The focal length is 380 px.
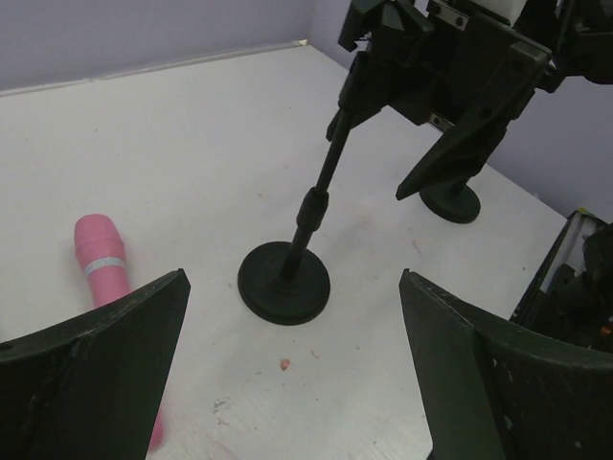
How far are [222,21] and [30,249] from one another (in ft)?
1.886

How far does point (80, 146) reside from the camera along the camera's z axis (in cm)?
50.5

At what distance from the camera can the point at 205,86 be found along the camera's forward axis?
682 millimetres

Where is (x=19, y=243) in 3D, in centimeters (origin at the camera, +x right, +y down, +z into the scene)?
(-30.5, 1.0, 39.0)

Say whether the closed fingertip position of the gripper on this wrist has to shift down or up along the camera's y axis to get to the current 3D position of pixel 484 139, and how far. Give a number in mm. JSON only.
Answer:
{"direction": "up", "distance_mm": 87}

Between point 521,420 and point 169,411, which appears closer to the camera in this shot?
point 521,420

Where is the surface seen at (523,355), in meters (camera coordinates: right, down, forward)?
(0.040, 0.022, 0.068)

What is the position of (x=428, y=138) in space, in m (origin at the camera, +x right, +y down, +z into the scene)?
(0.248, -0.199, 0.774)

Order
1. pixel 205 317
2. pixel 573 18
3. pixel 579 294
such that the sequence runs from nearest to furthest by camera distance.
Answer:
pixel 573 18, pixel 205 317, pixel 579 294

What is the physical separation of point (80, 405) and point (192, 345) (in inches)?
12.06

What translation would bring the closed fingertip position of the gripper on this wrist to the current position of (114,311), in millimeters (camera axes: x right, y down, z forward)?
(-46, 2, -49)

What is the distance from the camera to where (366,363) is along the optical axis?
0.406 meters

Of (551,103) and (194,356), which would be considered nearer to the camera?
(194,356)

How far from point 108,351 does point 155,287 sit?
33 millimetres

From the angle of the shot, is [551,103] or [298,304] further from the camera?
[551,103]

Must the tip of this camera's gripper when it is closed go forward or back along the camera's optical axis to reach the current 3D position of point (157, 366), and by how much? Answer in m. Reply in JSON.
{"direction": "back", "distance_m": 0.029}

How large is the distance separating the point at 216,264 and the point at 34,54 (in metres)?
0.428

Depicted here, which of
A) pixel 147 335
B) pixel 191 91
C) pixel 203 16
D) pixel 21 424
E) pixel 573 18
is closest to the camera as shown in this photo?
pixel 21 424

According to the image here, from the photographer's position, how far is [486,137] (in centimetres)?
26.7

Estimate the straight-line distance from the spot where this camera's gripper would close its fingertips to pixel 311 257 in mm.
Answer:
318

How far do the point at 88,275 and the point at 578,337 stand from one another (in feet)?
1.967

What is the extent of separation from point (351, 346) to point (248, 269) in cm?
14.4

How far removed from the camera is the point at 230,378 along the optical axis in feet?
1.176

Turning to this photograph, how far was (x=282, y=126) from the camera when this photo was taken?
66.0cm

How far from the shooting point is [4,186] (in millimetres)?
431

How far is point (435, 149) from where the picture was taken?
266mm

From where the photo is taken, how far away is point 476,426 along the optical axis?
0.278 ft
